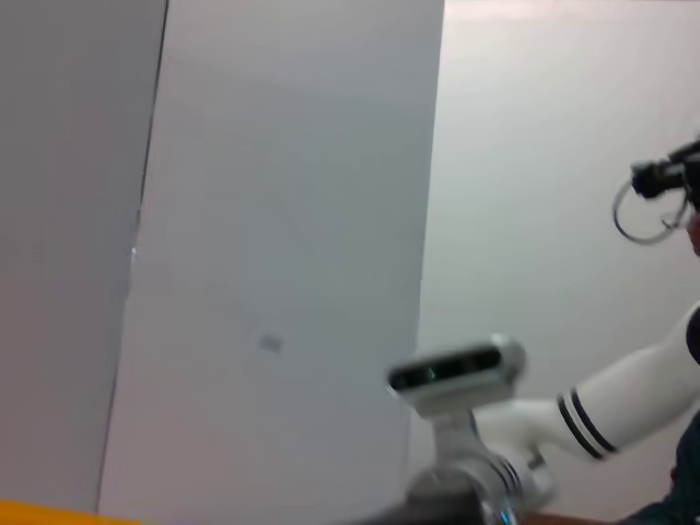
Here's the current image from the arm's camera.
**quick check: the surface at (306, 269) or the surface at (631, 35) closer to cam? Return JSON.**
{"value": "surface at (306, 269)"}

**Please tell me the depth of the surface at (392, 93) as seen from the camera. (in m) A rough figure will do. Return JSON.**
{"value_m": 1.0}

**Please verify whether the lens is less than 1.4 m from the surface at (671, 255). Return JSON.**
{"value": false}

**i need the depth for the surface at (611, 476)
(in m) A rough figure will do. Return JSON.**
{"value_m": 2.6}

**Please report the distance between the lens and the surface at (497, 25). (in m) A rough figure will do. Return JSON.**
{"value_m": 3.0}

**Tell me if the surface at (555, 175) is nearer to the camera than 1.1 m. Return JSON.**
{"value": false}

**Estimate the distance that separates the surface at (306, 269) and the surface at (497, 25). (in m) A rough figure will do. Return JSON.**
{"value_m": 2.4}

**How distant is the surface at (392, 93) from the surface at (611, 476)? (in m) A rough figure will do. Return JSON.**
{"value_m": 2.2}

